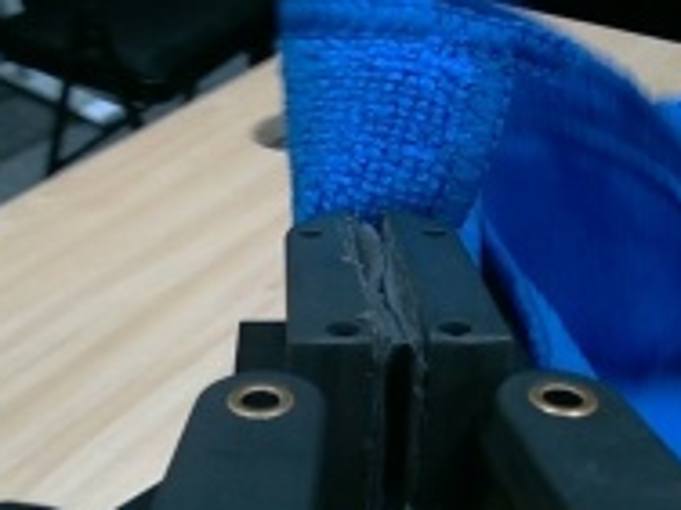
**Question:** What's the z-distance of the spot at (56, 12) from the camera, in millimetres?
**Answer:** approximately 1282 mm

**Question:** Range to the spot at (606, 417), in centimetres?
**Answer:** approximately 7.3 cm

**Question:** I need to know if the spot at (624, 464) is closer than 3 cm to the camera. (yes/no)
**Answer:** no

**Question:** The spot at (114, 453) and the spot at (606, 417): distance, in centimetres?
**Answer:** approximately 27.0 cm

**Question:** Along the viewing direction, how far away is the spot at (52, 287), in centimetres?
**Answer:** approximately 39.6 cm

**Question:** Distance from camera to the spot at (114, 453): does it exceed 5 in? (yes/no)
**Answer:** yes

